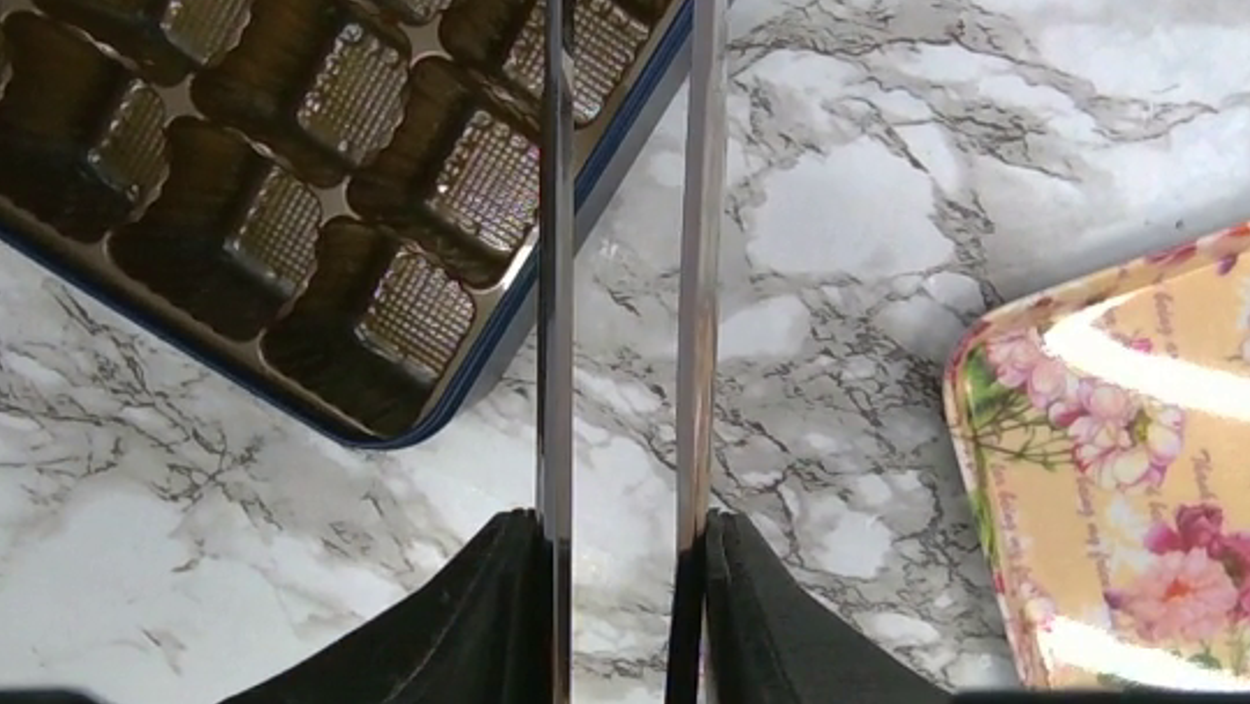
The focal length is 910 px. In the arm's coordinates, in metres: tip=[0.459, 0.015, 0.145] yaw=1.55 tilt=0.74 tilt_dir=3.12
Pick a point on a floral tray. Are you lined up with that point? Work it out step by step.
Floral tray: pixel (1214, 455)
Going straight down, the gripper lands at: (643, 426)
Offset right in the picture ≈ 0.169 m
Offset up in the picture ≈ -0.007 m
Picture right, in the arm's axes = (cos(yaw), sin(yaw)) = (cos(1.55), sin(1.55)) = (0.021, 1.000)
Picture up, in the arm's axes = (-sin(yaw), cos(yaw)) = (-1.000, 0.021)
Move = offset right × picture right + offset up × picture up = 0.169 × (0.021, 1.000) + (-0.007) × (-1.000, 0.021) = (0.011, 0.169) m
Target = tip + move = (0.459, 0.015) + (0.011, 0.169) = (0.470, 0.184) m
Distance to move = √(0.011² + 0.169²) = 0.169 m
Lined up (within 0.02 m)? 0.169 ≥ 0.02, so no
